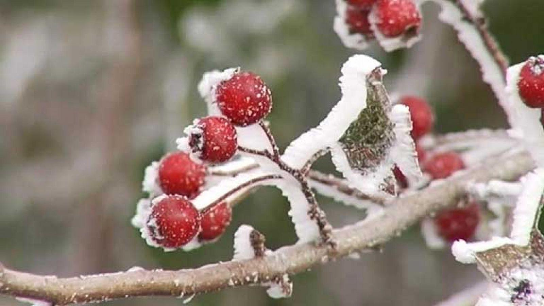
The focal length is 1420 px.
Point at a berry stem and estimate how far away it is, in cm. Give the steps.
Location: (238, 190)
Endpoints: (200, 211), (279, 175)
Apparent size = sqrt((279 - 200)^2 + (211 - 175)^2) = 87 px
Actual size ≈ 1.3 cm
Distance from the camera = focal length * actual size / apparent size = 1420 * 1.3 / 87 = 21.2 cm
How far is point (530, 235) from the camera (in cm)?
20.1
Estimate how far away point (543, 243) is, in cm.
20.1
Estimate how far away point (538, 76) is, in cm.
20.2
